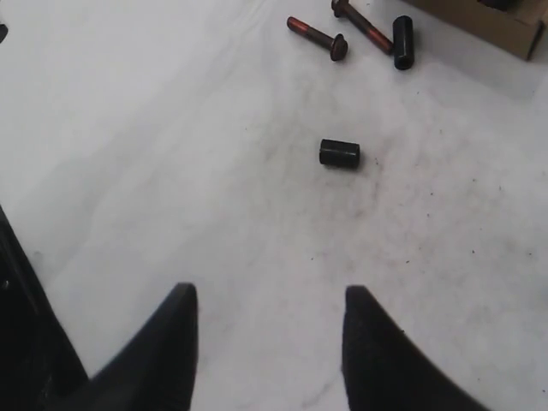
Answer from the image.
Operator: How far is it from the loose sleeve at (340, 154) over to the point at (479, 185)? [m] Answer in JSON.
Robot: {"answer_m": 0.096}
Operator: How far is it from the point at (399, 252) over to the point at (127, 258)? [m] Answer in JSON.
Robot: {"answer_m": 0.231}
Operator: How far is it from the point at (80, 129) over to the point at (408, 229)? [m] Answer in JSON.
Robot: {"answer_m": 0.336}
Operator: How far is it from the point at (526, 186) over to the point at (450, 247)? [m] Answer in JSON.
Robot: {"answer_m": 0.061}
Operator: What's the distance to the point at (408, 229) from the camera position? [m] Answer in JSON.
Robot: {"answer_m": 0.295}
Operator: Could you estimate how far the loose sleeve at (340, 154) is from the camera? [m] Answer in JSON.
Robot: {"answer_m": 0.314}
